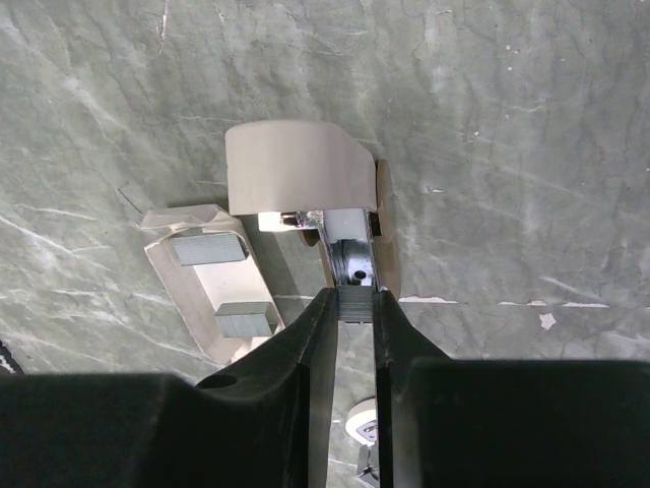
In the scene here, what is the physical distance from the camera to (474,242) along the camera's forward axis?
0.504 feet

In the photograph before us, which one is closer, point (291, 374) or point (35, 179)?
point (291, 374)

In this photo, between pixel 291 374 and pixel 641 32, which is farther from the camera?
pixel 641 32

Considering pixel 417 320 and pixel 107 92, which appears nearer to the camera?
pixel 107 92

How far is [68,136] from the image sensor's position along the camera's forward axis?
0.16 metres

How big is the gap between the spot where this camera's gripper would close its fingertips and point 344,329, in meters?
0.04

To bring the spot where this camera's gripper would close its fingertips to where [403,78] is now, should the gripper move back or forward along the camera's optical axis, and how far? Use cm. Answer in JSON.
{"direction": "back", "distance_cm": 2.2}

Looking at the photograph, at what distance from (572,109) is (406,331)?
8.4 centimetres

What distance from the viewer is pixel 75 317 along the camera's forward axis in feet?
0.71

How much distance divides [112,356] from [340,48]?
18.5 cm

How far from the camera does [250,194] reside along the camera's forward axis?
7.4 centimetres

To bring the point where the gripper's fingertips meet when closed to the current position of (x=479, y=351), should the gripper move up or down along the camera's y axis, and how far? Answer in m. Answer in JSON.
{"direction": "down", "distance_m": 0.028}

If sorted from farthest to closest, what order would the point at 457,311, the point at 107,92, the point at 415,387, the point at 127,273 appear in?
the point at 127,273
the point at 457,311
the point at 107,92
the point at 415,387

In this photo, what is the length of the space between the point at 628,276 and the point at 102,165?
0.635 ft

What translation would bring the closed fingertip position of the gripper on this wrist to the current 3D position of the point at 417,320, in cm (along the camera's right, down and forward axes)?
(2.7, 1.4, 3.1)

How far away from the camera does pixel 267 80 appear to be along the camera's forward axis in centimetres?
13.5

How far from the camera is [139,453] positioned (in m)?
0.03

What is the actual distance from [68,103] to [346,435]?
19.4 centimetres

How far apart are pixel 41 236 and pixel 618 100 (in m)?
0.21

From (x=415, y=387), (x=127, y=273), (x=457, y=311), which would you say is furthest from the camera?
(x=127, y=273)

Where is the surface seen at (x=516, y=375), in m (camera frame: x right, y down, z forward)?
(0.014, 0.010, 0.031)

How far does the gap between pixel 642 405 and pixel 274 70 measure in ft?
0.42

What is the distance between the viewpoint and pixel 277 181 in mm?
72

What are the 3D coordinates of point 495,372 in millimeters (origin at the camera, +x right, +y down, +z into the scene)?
(13, 10, 32)

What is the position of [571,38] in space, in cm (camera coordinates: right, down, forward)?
(6.7, -5.6, 11.2)

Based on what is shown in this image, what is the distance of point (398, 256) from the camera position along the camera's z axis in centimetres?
16.2

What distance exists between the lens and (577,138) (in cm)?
12.6
